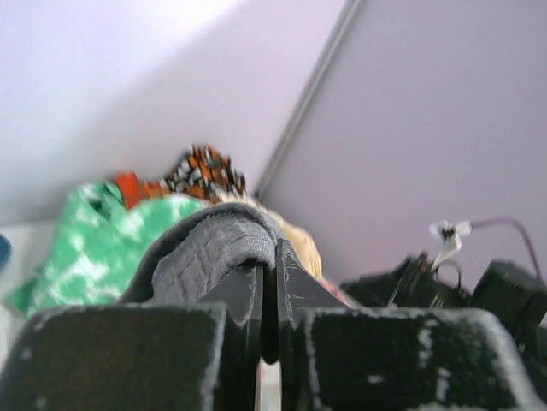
### Based on this photo, what's the distance between the surface at [311, 50] and the surface at [402, 156]? Roughly is fine.
36 cm

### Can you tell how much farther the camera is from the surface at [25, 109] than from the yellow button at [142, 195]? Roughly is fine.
yellow button not visible

### What's the distance from my viewpoint to the grey cloth? Roughly is fine.
13 cm

